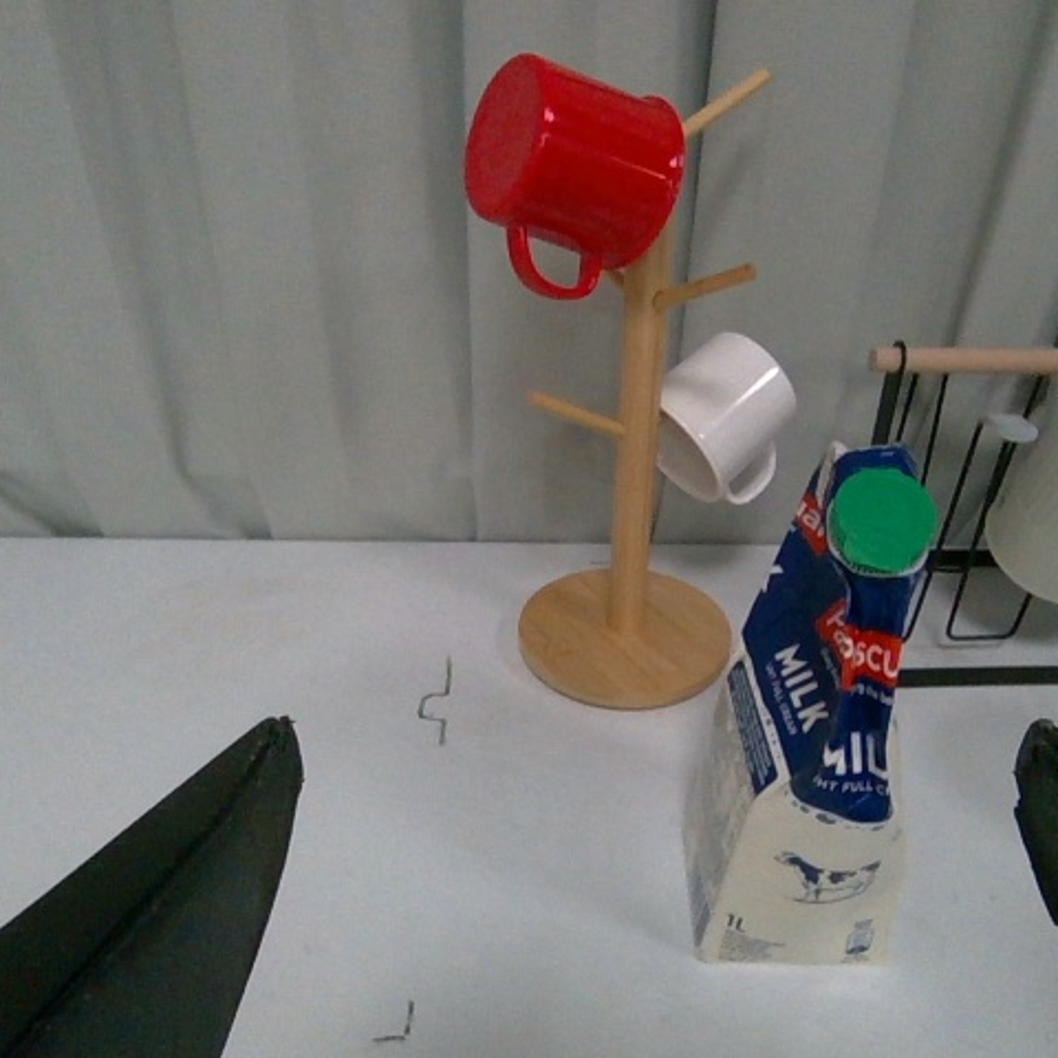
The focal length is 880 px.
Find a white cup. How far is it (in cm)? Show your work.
Position in the image: (726, 397)
Opposite edges: (694, 498), (749, 339)
Apparent size = √((749 − 694)² + (498 − 339)²) = 168 px
Actual size ≈ 9.2 cm
Distance = focal length × actual size ÷ apparent size = 880 × 9.2 ÷ 168 = 48.2 cm
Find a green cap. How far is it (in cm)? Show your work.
Position in the image: (882, 519)
Opposite edges: (829, 522), (937, 522)
Apparent size = 937 − 829 = 108 px
Actual size ≈ 3.1 cm
Distance = focal length × actual size ÷ apparent size = 880 × 3.1 ÷ 108 = 25.3 cm
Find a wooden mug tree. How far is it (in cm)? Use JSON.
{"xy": [622, 638], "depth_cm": 51.4}
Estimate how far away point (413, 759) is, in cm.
44.6
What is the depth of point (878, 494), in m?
0.26
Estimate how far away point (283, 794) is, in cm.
9.6
